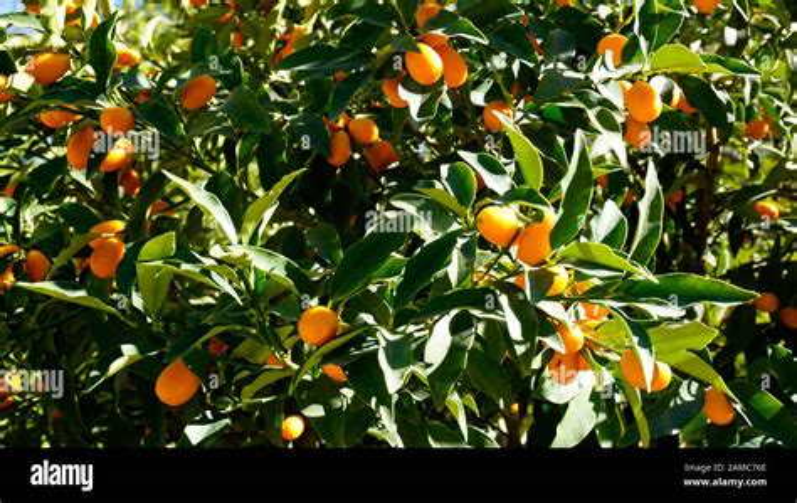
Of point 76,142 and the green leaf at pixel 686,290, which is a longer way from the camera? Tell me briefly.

Looks like point 76,142.

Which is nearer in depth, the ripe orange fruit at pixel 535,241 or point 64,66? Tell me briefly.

The ripe orange fruit at pixel 535,241 is nearer.

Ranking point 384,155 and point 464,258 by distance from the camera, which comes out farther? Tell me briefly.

Point 384,155.

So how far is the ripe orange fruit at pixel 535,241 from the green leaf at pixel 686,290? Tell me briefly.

Around 0.12 meters, point to point.

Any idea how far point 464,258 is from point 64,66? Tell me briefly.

It comes to 0.42 meters.

